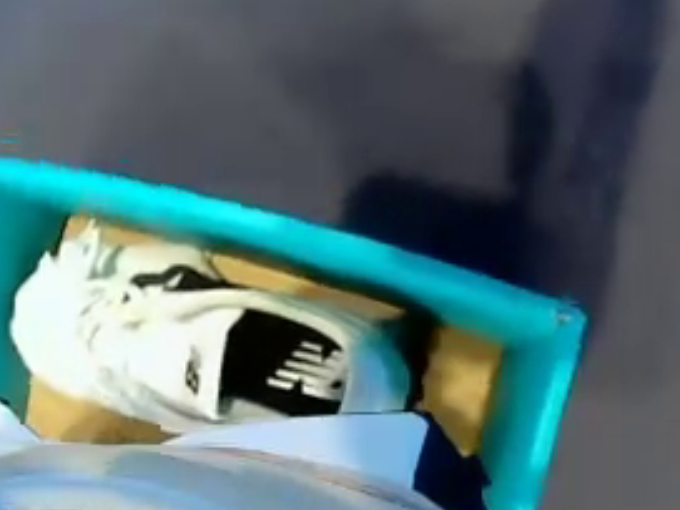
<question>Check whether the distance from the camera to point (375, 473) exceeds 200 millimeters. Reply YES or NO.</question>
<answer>NO.</answer>
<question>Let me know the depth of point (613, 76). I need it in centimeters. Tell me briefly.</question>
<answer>In camera coordinates, point (613, 76) has a depth of 36.1 centimeters.</answer>
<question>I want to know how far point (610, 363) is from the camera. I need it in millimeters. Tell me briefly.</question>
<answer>Relative to the camera, point (610, 363) sits at a depth of 320 millimeters.</answer>
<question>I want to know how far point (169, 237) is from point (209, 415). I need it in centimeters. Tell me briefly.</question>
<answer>The actual distance between point (169, 237) and point (209, 415) is close to 15.6 centimeters.</answer>
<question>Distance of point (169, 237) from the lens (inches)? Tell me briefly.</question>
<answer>In camera coordinates, point (169, 237) has a depth of 14.2 inches.</answer>
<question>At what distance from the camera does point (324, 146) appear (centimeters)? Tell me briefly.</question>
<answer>The depth of point (324, 146) is 37.9 centimeters.</answer>
